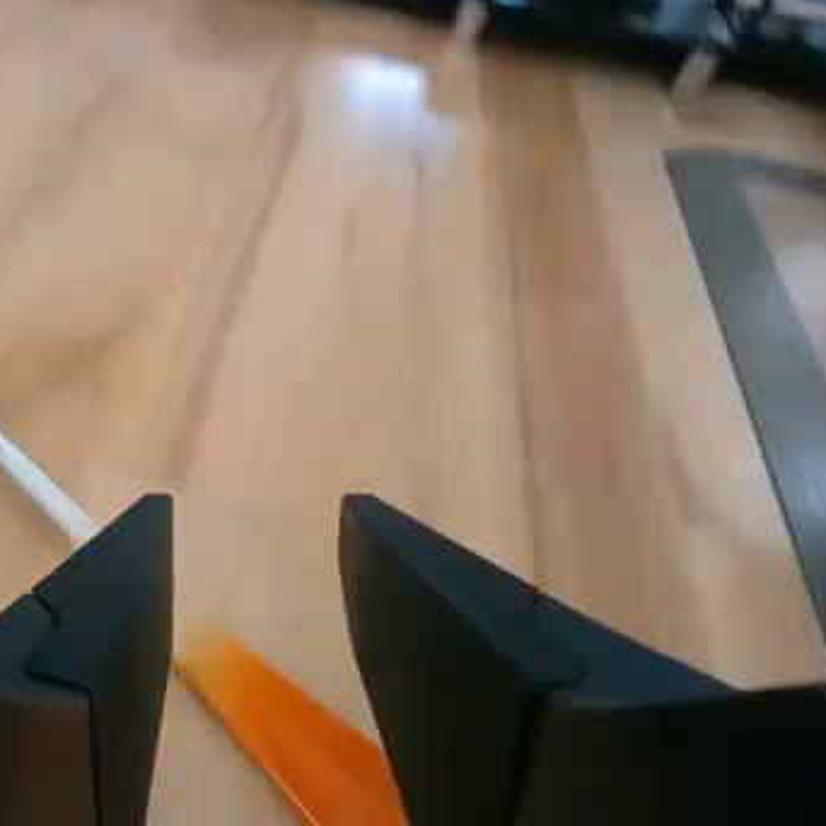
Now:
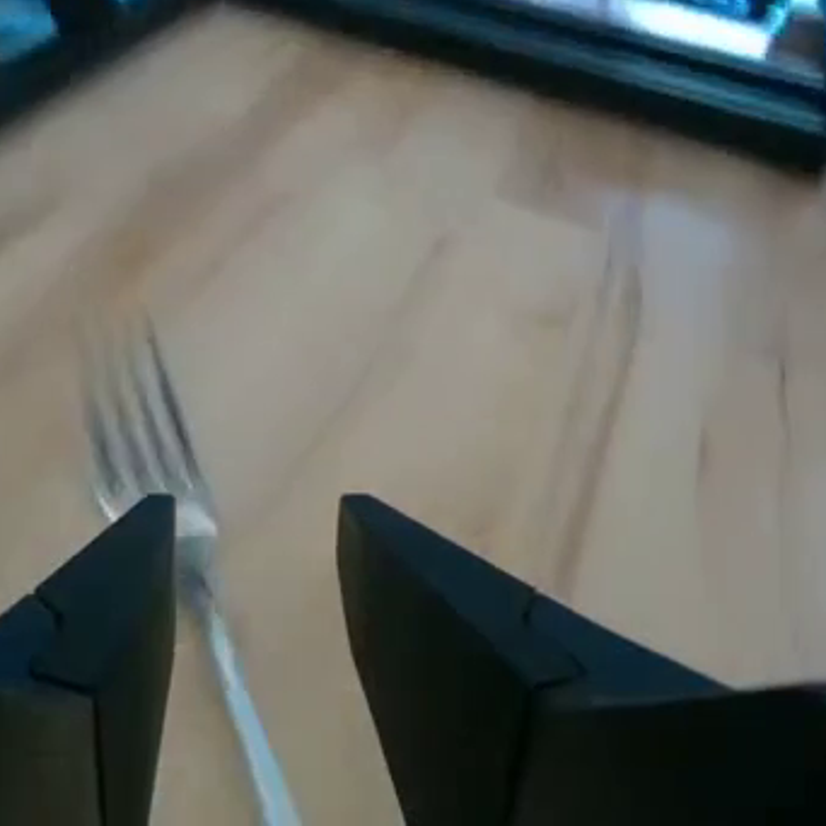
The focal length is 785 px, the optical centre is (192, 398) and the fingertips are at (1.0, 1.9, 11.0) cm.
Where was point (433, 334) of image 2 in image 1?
[101, 165]
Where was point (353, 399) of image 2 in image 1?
[22, 220]
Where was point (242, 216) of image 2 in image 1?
out of view
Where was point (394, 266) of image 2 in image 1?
[64, 112]
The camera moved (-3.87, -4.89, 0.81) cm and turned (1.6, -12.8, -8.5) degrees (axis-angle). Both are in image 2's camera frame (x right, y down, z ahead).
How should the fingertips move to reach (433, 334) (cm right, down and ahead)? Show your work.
Same point in image 1: (101, 165)
Lens distortion: small
Without the rotation = (101, 165) rotated by (-1.6, 12.8, 8.5) degrees = (310, 190)
Parallax in y = 190 − 334 = -144 px
Pixels from centre = 190 − 398 = -208 px
Depth = (focal length × move down − pixels from centre × move ahead) ÷ parallax = (785 × (-4.89) − (-208) × 0.81) ÷ (-144) = (-3838.65 − (-168.48)) ÷ (-144) = -3670.17 ÷ (-144) = 25.5 cm
Right of the camera = (x − centre x) × depth ÷ focal length = (433 − 192) × 25.5 ÷ 785 = 7.8 cm
Down from the camera = (y − centre y) × depth ÷ focal length = (334 − 398) × 25.5 ÷ 785 = -2.1 cm
From the fingertips = (right, down, depth) − fingertips = (7.8, -2.1, 25.5) − (1.0, 1.9, 11.0) = (6.8, -4.0, 14.5) cm
Would the fingertips close on that exact spot? no
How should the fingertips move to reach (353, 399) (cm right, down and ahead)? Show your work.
Same point in image 1: (22, 220)
Lens distortion: small
Without the rotation = (22, 220) rotated by (-1.6, 12.8, 8.5) degrees = (225, 236)
Parallax in y = 236 − 399 = -163 px
Pixels from centre = 236 − 398 = -162 px
Depth = (focal length × move down − pixels from centre × move ahead) ÷ parallax = (785 × (-4.89) − (-162) × 0.81) ÷ (-163) = (-3838.65 − (-131.22)) ÷ (-163) = -3707.43 ÷ (-163) = 22.7 cm
Right of the camera = (x − centre x) × depth ÷ focal length = (353 − 192) × 22.7 ÷ 785 = 4.7 cm
Down from the camera = (y − centre y) × depth ÷ focal length = (399 − 398) × 22.7 ÷ 785 = 0.0 cm
From the fingertips = (right, down, depth) − fingertips = (4.7, 0.0, 22.7) − (1.0, 1.9, 11.0) = (3.7, -1.9, 11.7) cm
Would the fingertips close on that exact spot? no
